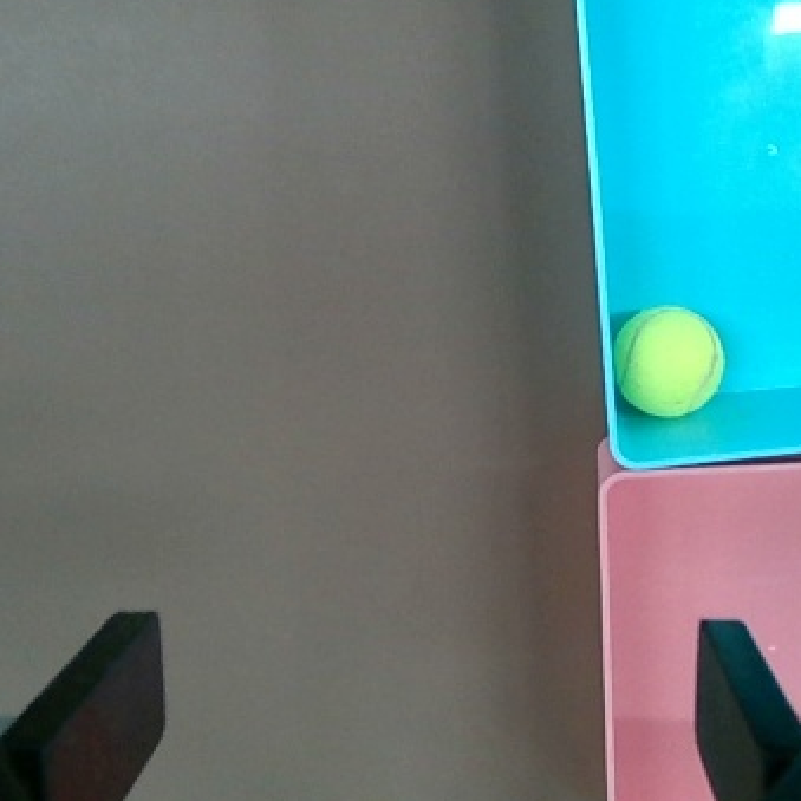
Which direction, left or right, aligns the end effector with the ball? right
How far in front of the end effector tip, along its axis, is the ball? 36.8 centimetres
